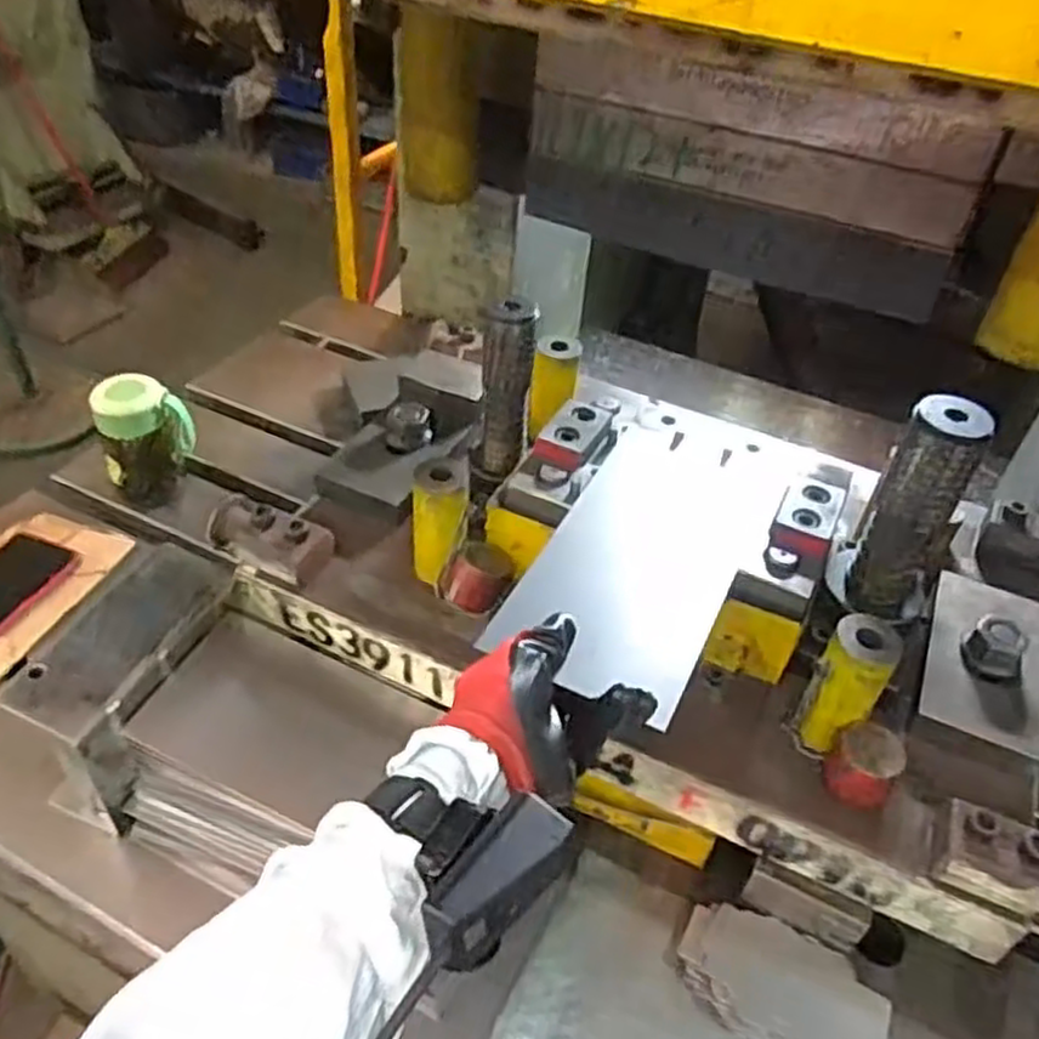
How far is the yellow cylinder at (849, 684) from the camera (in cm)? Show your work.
Edges: (881, 620), (810, 753)
Actual size ≈ 9.6 cm
Apparent size = √((881 - 810)² + (753 - 620)²) = 151 px
Focal length ≈ 870 px
Depth = focal length · actual size / apparent size = 870 · 9.6 / 151 = 55.3 cm
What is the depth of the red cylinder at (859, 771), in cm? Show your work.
Edges: (885, 727), (842, 803)
Actual size ≈ 5.5 cm
Apparent size = √((885 - 842)² + (803 - 727)²) = 87 px
Depth = focal length · actual size / apparent size = 870 · 5.5 / 87 = 55.0 cm
